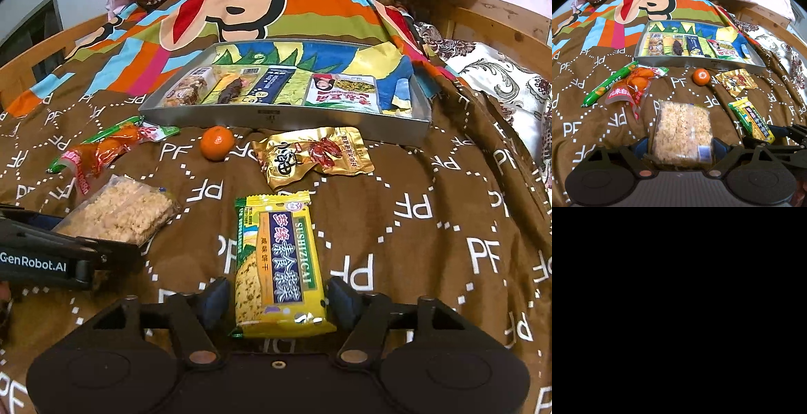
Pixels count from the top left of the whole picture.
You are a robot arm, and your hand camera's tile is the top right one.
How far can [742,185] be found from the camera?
4.4 centimetres

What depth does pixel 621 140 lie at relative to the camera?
5.06 inches

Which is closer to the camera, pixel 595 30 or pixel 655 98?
pixel 655 98

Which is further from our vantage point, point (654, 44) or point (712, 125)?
point (654, 44)

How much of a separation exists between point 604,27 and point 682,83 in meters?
0.358

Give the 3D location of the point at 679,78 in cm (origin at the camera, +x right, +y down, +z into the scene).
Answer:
(-0.1, -6.4, 23.0)

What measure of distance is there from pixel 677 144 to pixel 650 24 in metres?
0.439

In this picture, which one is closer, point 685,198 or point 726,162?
point 685,198

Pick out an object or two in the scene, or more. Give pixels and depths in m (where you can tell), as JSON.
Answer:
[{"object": "orange-red pouch", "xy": [631, 86], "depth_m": 0.165}, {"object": "green sausage stick", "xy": [609, 84]}, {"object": "gold snack pouch", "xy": [738, 82], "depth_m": 0.238}, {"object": "mandarin", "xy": [701, 77], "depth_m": 0.221}, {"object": "grey metal tray", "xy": [695, 61], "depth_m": 0.247}]

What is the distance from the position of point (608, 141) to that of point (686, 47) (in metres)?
0.314

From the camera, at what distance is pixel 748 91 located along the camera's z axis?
0.237 meters

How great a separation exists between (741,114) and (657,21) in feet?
1.386

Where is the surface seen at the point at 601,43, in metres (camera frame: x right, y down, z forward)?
(-0.219, -0.186, 0.231)

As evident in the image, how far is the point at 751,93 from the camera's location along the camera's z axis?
0.765 feet

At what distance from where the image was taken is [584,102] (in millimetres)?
144

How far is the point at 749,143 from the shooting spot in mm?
160

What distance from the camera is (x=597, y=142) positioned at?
0.389 ft

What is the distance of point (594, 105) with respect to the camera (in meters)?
0.157
